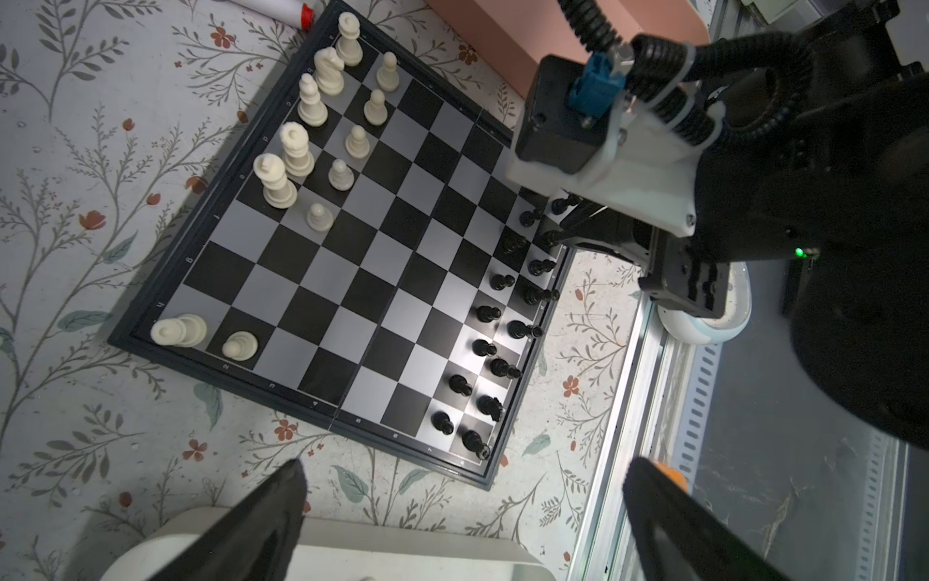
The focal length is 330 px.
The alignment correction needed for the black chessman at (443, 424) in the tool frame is 1 centimetre to the left and 9 centimetres down.
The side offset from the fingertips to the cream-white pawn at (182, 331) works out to 14 centimetres to the left.
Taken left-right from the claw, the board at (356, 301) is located 7 centimetres to the left.
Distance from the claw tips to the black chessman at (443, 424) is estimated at 13 centimetres.
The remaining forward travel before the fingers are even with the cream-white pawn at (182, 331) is 8 centimetres.
